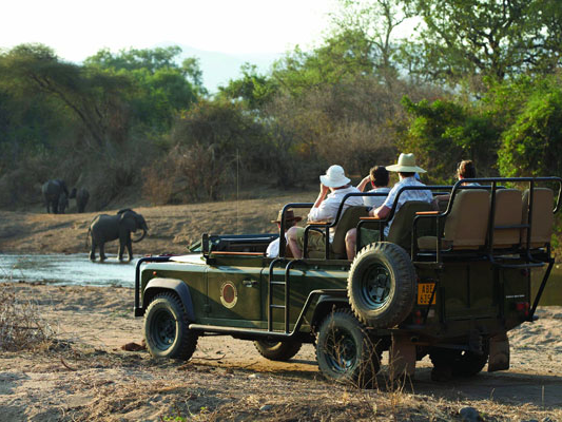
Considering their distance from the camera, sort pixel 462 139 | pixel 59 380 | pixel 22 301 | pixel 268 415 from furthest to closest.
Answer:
pixel 462 139 → pixel 22 301 → pixel 59 380 → pixel 268 415

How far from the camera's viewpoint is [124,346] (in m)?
21.0

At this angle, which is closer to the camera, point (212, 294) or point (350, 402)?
point (350, 402)

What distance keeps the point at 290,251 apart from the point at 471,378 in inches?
91.5

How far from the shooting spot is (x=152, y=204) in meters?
72.0

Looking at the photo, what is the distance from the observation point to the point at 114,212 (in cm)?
6878

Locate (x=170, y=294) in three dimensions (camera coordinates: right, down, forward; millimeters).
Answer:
(-1216, 921, 19385)

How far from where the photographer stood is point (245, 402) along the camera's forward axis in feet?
42.4

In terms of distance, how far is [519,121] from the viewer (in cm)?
4594

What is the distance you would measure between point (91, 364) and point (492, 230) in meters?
4.60

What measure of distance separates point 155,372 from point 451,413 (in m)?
4.39

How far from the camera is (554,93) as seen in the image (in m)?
45.3

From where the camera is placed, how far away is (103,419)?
12.9 meters

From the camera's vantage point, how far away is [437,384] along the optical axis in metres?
17.3

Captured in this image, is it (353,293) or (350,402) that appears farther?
(353,293)

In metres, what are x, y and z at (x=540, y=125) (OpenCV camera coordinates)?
(6.60, -2.19, 44.97)

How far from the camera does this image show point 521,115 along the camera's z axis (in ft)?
151

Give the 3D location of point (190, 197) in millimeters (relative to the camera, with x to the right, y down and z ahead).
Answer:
(-3596, -523, 69983)

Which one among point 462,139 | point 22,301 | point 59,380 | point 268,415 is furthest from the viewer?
point 462,139

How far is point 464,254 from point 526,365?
480 centimetres

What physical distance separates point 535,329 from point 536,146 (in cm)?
2048

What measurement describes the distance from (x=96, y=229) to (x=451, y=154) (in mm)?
11168

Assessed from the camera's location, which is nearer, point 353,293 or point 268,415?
point 268,415
